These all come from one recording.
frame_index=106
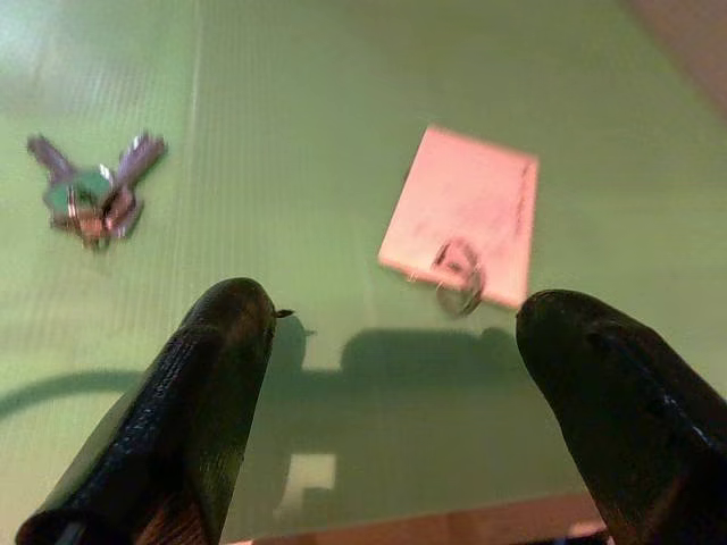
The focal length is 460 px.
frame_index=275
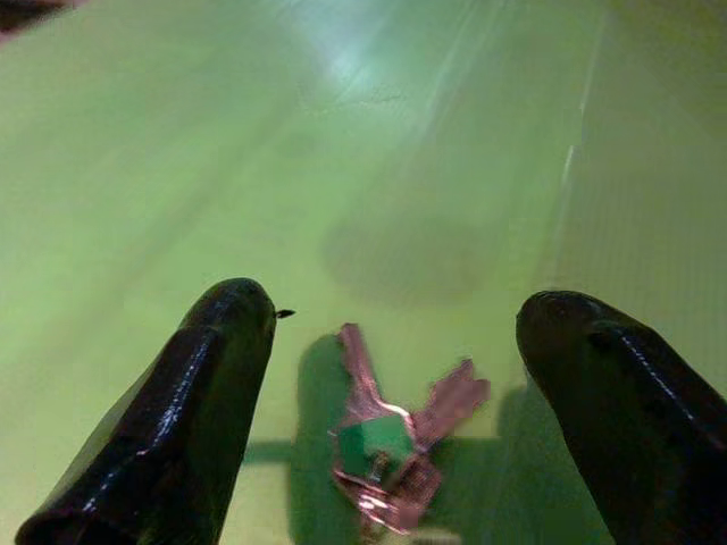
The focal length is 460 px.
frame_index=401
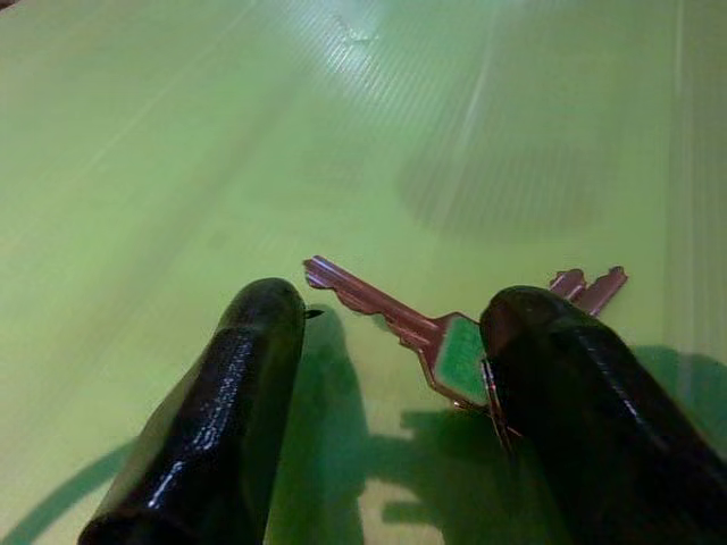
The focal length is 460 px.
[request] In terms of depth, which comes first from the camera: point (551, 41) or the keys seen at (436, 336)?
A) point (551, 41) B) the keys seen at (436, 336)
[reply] B) the keys seen at (436, 336)
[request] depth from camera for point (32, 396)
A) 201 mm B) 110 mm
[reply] B) 110 mm
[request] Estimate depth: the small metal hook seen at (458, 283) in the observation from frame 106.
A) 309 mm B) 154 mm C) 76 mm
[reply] B) 154 mm
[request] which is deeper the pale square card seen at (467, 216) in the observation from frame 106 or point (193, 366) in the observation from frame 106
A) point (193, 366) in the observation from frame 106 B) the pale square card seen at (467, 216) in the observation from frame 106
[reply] B) the pale square card seen at (467, 216) in the observation from frame 106
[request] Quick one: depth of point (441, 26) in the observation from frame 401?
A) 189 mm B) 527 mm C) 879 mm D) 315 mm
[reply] A) 189 mm
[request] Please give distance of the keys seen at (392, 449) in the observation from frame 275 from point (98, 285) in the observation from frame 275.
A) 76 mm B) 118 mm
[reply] B) 118 mm
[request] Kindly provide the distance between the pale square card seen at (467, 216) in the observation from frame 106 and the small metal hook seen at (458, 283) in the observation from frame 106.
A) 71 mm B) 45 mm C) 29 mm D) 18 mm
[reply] C) 29 mm
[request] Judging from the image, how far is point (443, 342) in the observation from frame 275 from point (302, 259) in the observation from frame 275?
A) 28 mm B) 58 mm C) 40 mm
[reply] B) 58 mm
